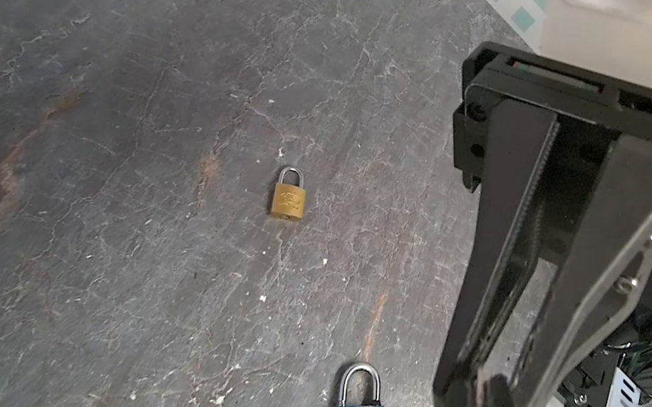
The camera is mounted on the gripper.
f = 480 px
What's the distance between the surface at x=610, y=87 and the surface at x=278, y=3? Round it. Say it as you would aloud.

Forty-two centimetres

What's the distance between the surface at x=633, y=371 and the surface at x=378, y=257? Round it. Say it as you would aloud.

Thirty centimetres

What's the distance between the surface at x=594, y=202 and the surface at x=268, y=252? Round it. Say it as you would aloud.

Thirty-two centimetres

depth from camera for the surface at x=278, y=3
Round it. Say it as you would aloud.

Forty-nine centimetres

